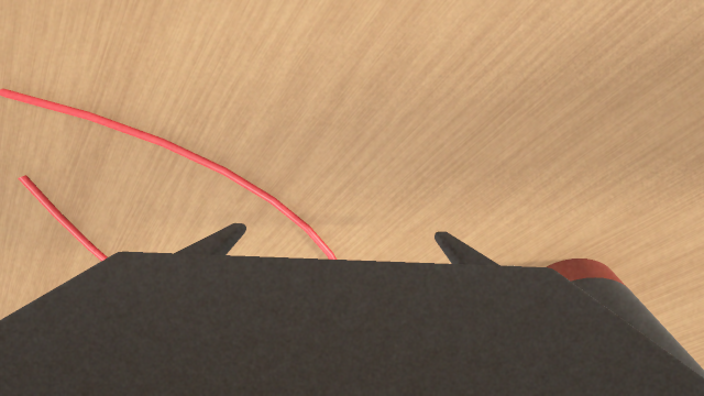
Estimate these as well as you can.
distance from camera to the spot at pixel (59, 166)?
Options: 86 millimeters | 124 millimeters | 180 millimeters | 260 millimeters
180 millimeters

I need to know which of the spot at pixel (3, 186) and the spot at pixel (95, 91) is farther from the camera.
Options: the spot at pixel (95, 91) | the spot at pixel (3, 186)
the spot at pixel (3, 186)

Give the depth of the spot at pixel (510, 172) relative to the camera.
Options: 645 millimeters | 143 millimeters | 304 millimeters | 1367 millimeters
143 millimeters

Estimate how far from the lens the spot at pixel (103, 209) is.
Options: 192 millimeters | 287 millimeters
192 millimeters

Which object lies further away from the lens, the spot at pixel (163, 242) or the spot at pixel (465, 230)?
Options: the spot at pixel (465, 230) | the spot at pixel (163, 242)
the spot at pixel (163, 242)

